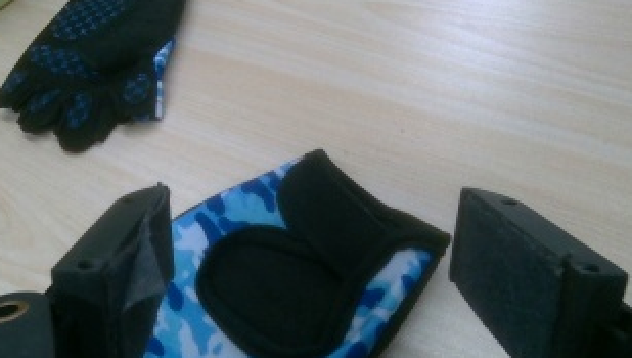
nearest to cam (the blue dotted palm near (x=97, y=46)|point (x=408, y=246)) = point (x=408, y=246)
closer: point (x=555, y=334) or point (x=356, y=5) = point (x=555, y=334)
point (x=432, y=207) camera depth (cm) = 16.5
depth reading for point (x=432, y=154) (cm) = 17.8
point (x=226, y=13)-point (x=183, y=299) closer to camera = point (x=183, y=299)
